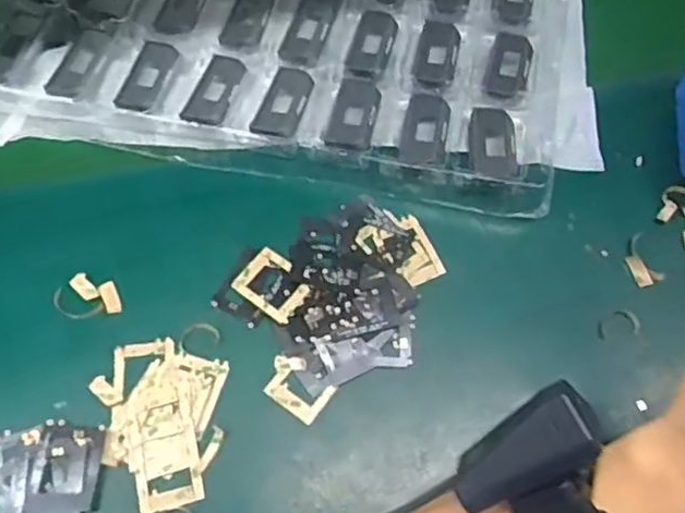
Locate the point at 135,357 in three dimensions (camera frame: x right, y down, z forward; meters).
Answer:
(-0.142, 0.070, 0.484)

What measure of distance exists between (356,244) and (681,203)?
27.0 centimetres

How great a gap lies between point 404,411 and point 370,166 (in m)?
0.197

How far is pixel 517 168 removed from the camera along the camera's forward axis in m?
0.512

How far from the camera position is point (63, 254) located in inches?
20.33

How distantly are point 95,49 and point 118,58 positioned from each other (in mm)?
22

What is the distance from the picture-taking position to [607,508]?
31.4cm

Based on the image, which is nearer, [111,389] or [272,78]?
[111,389]

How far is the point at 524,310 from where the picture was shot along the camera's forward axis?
50.2 cm

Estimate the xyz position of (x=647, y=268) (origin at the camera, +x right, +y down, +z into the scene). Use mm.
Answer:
(236, 9, 505)

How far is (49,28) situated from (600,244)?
19.75 inches

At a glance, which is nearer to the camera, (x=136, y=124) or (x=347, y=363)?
(x=347, y=363)

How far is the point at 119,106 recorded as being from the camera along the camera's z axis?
0.559 metres

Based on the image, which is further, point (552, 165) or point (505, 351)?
point (552, 165)

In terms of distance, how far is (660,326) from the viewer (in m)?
0.485

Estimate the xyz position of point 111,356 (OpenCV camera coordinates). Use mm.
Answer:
(-159, 69, 484)

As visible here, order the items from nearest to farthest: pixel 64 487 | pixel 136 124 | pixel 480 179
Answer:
pixel 64 487 < pixel 480 179 < pixel 136 124

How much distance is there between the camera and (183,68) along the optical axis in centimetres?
58.9

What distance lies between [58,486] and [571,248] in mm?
396

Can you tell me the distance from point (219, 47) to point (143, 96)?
0.282 ft

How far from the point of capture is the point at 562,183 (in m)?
0.534

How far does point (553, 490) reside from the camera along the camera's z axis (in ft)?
0.968

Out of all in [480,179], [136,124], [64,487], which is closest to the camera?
[64,487]
